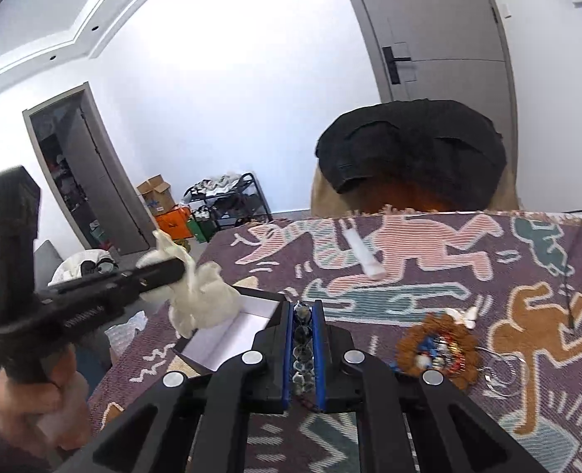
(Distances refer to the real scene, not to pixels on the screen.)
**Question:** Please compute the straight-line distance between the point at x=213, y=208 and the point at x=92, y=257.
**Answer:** I get 106.1 centimetres.

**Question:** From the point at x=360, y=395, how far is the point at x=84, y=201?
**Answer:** Roughly 375.8 centimetres.

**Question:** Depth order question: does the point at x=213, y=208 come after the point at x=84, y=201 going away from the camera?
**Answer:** Nope

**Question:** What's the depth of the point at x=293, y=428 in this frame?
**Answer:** It's 20.1 centimetres away.

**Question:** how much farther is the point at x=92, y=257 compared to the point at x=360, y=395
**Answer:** 129.7 centimetres more distance.

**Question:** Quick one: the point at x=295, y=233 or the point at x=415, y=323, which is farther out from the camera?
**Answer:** It's the point at x=295, y=233.

